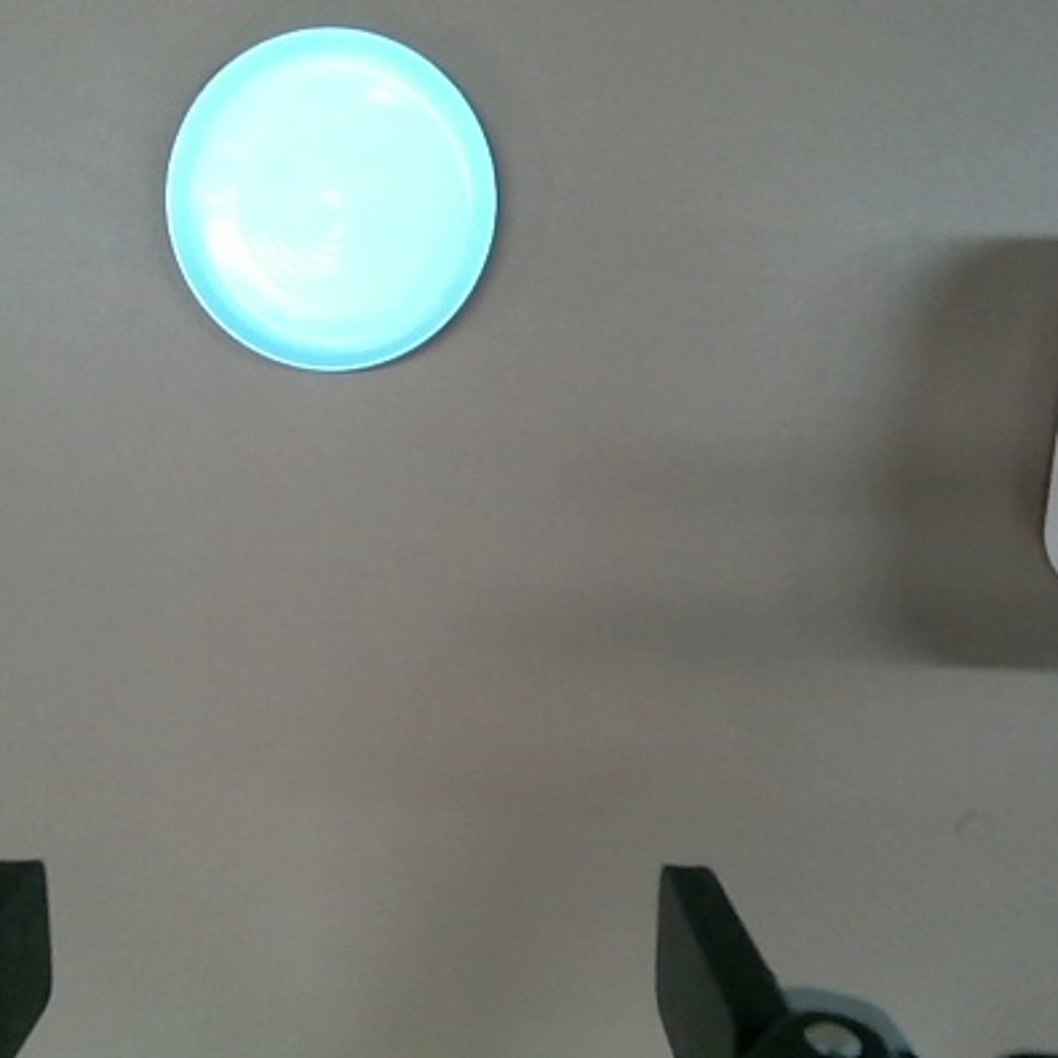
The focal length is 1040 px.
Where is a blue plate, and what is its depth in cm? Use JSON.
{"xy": [329, 180], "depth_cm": 58.6}
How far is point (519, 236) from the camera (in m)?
0.596
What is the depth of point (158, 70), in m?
0.584
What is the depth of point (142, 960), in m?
0.690
